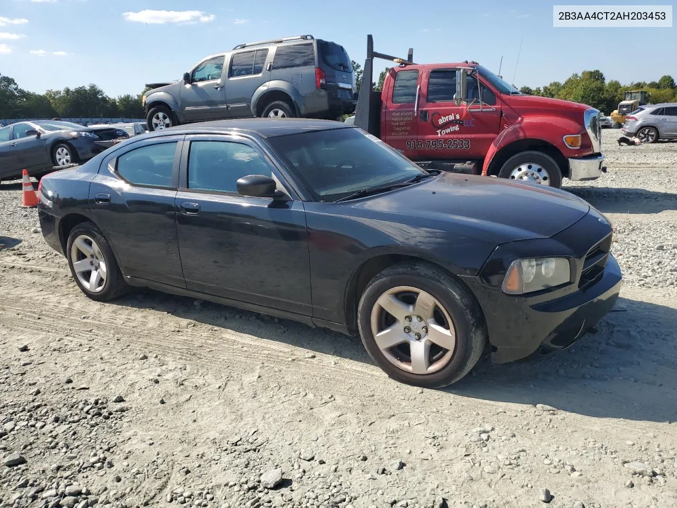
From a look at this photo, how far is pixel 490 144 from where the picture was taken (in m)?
8.98

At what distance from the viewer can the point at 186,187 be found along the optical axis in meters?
4.37

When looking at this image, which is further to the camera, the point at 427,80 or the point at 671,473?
the point at 427,80

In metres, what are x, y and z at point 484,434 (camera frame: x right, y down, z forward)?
(0.78, 0.96, 2.96)

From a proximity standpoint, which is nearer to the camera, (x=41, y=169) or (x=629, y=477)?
(x=629, y=477)

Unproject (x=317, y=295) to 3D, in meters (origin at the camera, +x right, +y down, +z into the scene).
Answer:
(-0.14, 0.28, 3.76)

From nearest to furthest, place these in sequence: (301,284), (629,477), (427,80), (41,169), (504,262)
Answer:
1. (629,477)
2. (504,262)
3. (301,284)
4. (427,80)
5. (41,169)

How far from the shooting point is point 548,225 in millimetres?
3377

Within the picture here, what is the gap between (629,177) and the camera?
497 inches

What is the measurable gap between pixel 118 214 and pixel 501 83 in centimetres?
678

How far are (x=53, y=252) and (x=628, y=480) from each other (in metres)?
6.96

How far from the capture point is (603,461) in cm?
269

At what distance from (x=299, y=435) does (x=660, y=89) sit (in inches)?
3188

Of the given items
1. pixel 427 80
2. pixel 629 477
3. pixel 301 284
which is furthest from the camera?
pixel 427 80

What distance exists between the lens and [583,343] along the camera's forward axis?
3.92 m

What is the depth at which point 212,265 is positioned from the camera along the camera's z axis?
4.23m

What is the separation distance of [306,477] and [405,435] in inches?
23.9

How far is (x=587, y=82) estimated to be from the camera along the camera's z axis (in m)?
63.2

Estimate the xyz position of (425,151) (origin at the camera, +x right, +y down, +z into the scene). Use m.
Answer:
(1.47, -1.74, 9.40)

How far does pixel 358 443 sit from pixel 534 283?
132 cm

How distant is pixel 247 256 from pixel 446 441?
1.90 metres

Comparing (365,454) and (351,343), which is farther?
(351,343)

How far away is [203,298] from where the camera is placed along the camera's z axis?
4461 mm
